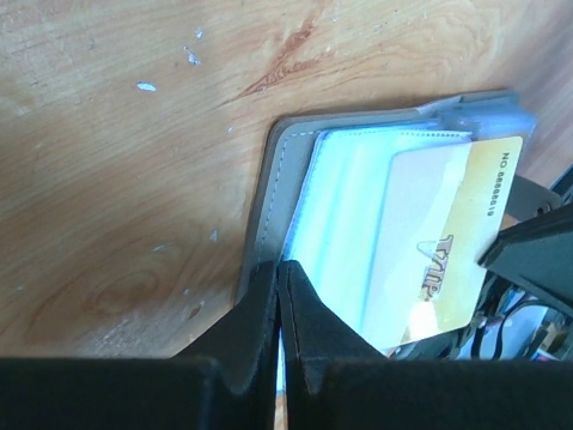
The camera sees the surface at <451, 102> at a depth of 18.5cm.
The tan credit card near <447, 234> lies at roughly 18.7cm from the camera.
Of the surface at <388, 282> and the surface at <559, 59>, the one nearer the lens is the surface at <388, 282>.
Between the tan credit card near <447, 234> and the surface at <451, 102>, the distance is 4.7cm.
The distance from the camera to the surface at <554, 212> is 20.6cm.
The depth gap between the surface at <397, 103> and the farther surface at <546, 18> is 6.3cm.
